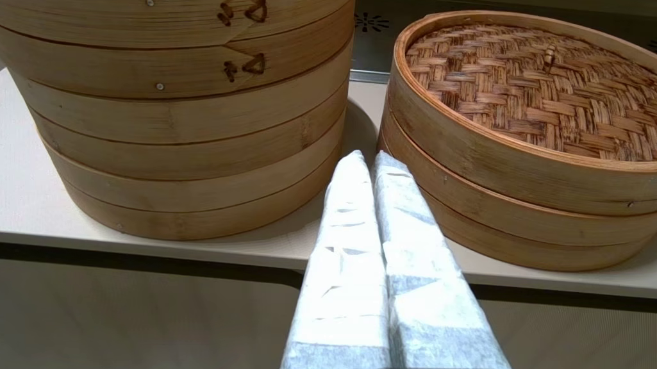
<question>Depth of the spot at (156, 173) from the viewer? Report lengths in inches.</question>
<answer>About 10.0 inches</answer>
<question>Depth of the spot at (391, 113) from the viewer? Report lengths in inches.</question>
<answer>About 13.7 inches</answer>
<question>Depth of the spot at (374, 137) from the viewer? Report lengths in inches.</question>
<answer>About 17.4 inches</answer>
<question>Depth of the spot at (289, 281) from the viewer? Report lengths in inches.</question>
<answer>About 13.0 inches</answer>
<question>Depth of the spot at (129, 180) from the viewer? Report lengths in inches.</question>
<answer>About 10.0 inches</answer>
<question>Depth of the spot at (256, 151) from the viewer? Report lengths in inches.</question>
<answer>About 10.6 inches</answer>
